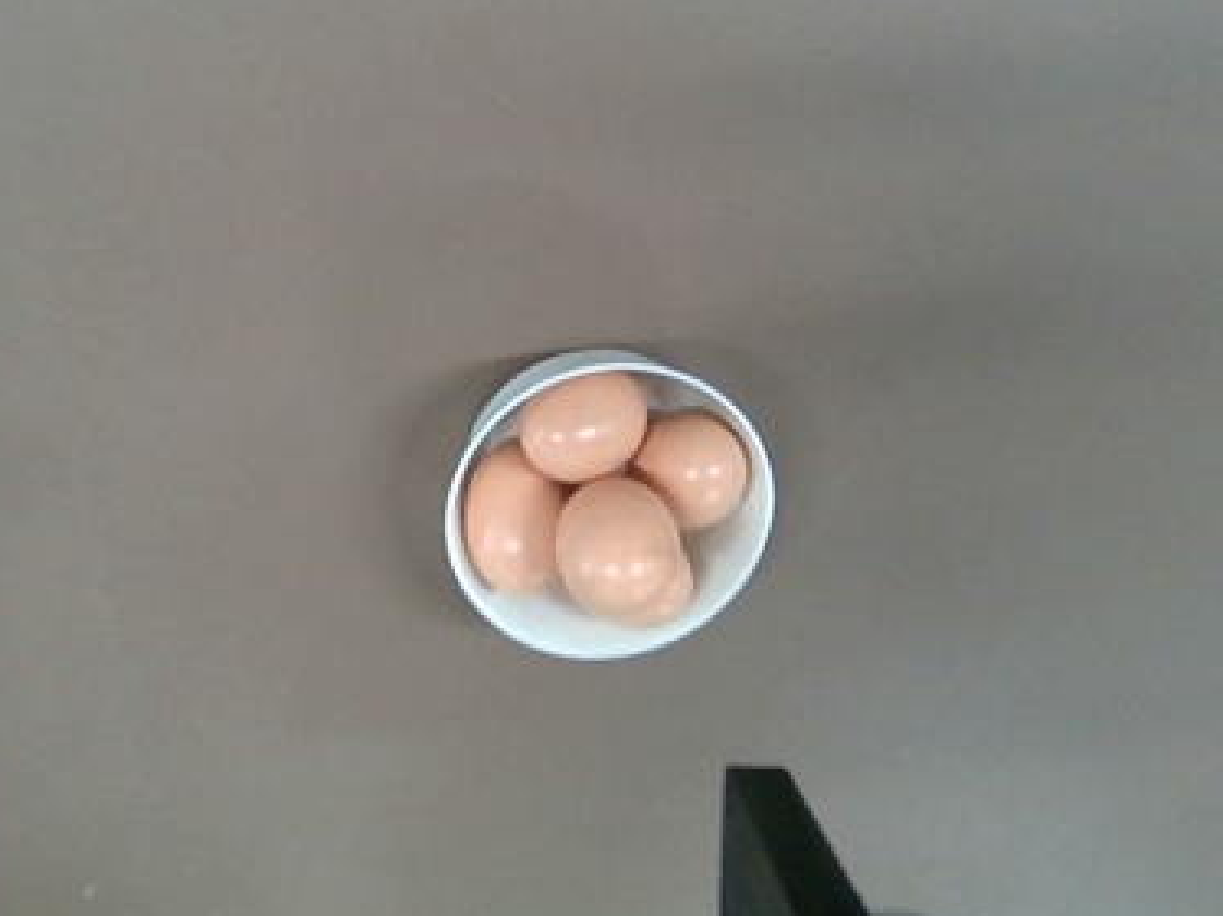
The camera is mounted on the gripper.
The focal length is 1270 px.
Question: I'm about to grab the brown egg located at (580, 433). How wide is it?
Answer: 4.3 centimeters

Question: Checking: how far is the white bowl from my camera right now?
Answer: 46.7 centimeters

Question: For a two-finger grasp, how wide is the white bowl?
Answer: 11.3 centimeters

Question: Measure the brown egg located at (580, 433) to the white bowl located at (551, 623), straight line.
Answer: 8.3 centimeters

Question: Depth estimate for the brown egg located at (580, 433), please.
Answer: 42.8 centimeters

